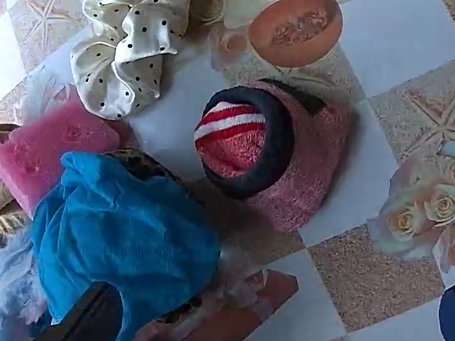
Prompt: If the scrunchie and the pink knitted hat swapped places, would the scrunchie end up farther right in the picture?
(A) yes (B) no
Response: A

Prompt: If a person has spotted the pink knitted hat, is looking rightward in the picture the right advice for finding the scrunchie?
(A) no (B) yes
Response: A

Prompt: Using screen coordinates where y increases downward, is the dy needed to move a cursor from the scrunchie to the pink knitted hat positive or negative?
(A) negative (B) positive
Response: B

